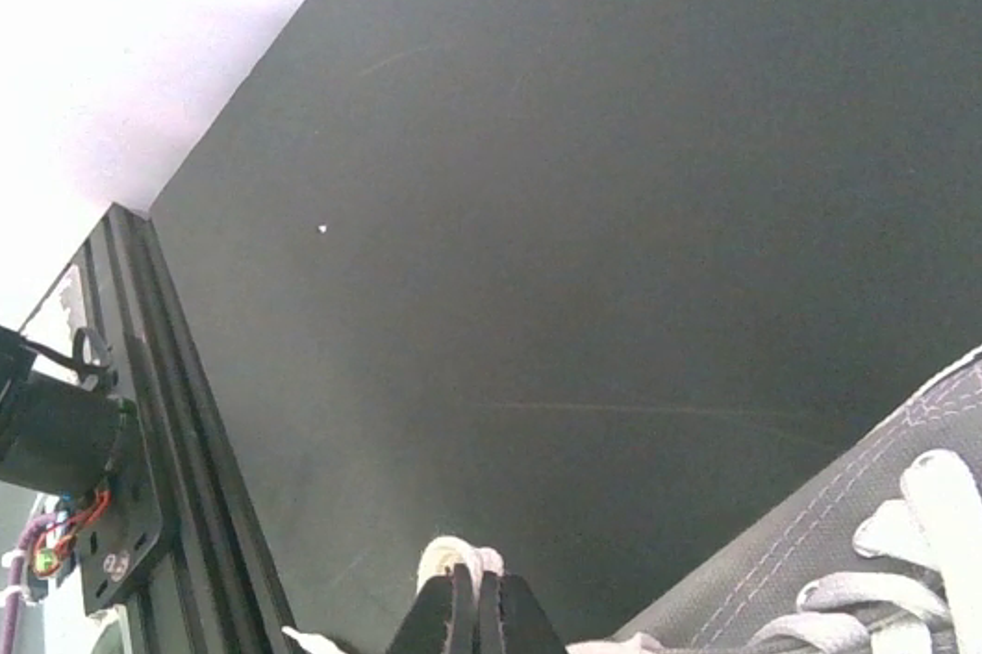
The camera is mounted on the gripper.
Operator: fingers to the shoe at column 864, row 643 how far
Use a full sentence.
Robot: Distance from the claw tips to the shoe at column 864, row 643 is estimated at 69 millimeters.
